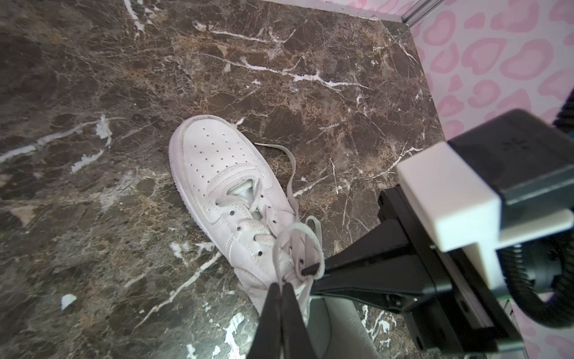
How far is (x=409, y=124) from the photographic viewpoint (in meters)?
0.455

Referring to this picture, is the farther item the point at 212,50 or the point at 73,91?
the point at 212,50

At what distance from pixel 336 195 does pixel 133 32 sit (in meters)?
0.322

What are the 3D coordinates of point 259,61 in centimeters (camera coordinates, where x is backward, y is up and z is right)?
(-29.2, 16.0, -2.9)

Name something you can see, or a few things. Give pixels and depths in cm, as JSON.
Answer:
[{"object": "sneaker", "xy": [217, 173], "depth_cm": 17.9}]

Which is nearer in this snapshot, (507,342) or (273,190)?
(507,342)

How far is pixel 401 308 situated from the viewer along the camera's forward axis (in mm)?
146

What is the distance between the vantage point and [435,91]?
0.571 meters

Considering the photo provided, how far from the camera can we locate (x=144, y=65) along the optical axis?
0.222m

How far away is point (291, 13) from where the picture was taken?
1.110 feet

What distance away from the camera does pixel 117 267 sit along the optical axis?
18.4 centimetres

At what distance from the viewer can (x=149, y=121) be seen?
0.215 metres

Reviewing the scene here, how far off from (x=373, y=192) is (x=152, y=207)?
1.107 ft

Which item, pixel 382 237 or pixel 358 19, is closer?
pixel 382 237

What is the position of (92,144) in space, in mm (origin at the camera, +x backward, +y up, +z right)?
(-190, 31, -176)

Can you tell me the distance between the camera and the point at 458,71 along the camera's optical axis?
521 millimetres

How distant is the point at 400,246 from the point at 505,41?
620 millimetres

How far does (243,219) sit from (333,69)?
317mm
